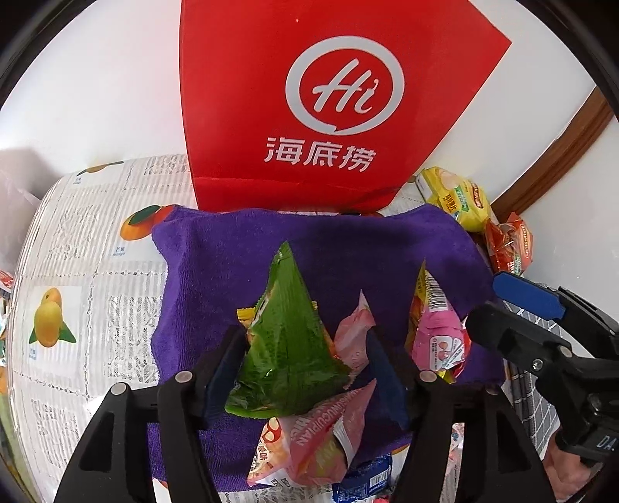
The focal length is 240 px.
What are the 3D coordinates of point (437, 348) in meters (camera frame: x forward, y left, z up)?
(0.154, -0.100, -0.061)

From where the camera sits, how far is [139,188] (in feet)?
0.747

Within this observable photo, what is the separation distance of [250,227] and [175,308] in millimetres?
93

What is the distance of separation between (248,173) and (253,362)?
162 mm

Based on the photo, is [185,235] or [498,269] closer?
[185,235]

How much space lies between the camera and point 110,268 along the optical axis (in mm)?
179

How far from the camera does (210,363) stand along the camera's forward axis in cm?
8.2

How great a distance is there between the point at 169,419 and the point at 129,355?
15.3cm

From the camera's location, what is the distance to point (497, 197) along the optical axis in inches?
18.61

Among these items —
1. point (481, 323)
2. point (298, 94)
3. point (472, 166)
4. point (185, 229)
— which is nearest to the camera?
point (481, 323)

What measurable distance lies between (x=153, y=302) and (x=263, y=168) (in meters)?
0.155

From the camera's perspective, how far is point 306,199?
23.8cm

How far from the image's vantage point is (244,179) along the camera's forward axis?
0.667ft

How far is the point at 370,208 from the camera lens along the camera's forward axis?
27.5 cm

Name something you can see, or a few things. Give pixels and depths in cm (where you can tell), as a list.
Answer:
- red paper bag (329, 96): 13.2 cm
- bright pink packet (437, 341): 15.7 cm
- green packet (286, 348): 9.9 cm
- small pale pink packet (354, 329)
- purple towel (240, 263): 19.7 cm

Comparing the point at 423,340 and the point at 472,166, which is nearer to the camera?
the point at 423,340

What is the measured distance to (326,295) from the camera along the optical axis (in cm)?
21.6

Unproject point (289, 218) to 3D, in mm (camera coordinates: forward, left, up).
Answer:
(213, 15, 46)
